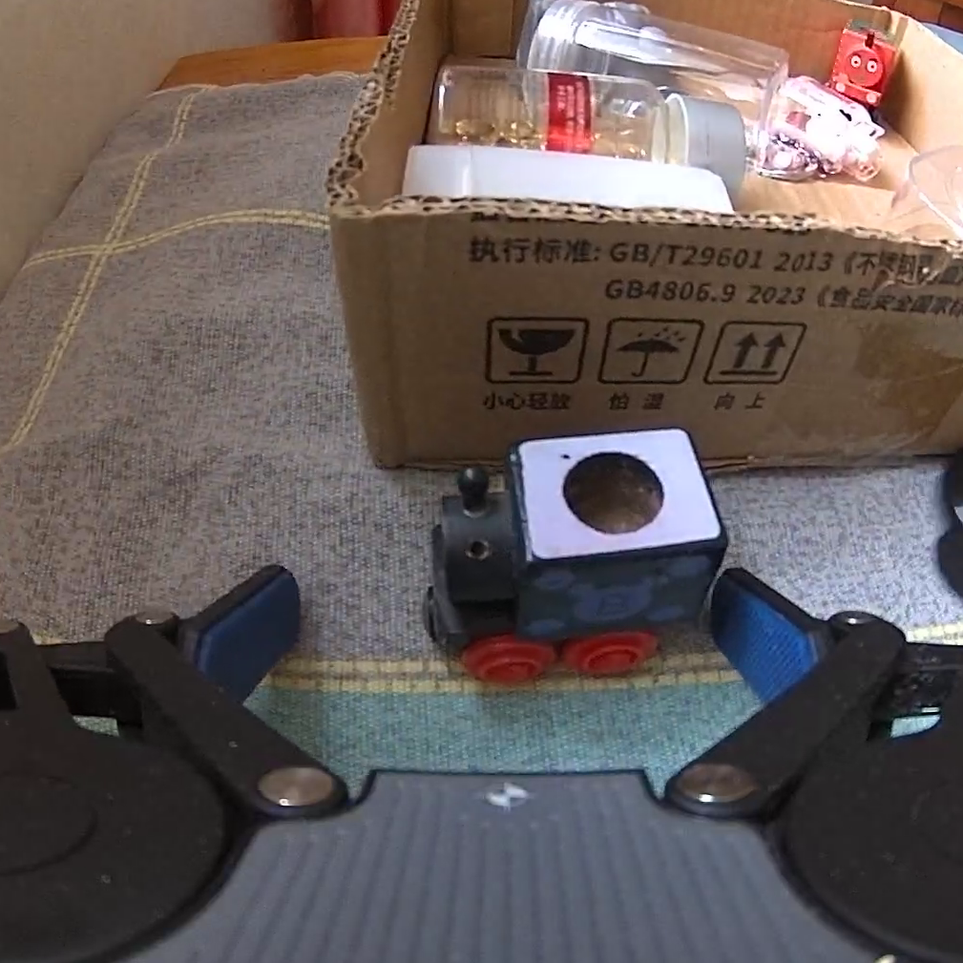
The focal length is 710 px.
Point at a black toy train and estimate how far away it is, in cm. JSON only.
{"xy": [601, 540], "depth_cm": 11.1}
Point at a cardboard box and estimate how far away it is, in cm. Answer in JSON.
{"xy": [792, 333], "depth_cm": 14.5}
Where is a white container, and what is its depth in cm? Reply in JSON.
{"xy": [437, 170], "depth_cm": 16.7}
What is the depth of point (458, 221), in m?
0.122
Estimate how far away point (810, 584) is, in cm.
16.3
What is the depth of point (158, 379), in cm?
19.1
